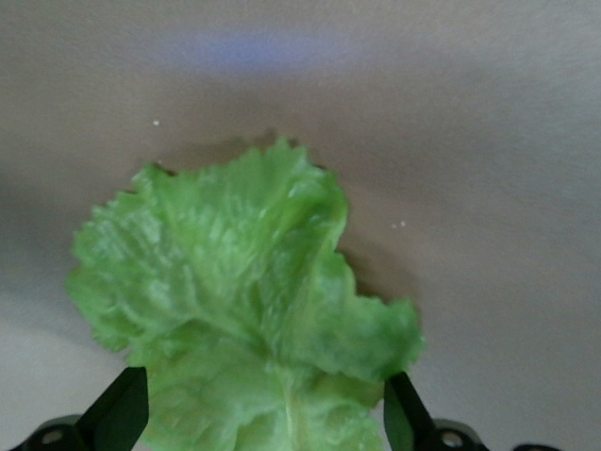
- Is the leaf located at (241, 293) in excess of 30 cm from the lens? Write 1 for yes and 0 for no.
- 0
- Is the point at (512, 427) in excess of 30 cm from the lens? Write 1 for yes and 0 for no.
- 0
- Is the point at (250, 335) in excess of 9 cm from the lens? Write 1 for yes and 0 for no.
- 1
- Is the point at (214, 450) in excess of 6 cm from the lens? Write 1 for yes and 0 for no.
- 1
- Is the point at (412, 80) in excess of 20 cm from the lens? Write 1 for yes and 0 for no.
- 0
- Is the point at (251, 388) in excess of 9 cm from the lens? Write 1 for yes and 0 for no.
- 1
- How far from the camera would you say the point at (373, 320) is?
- around 13.0 cm
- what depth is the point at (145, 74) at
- around 11.1 cm
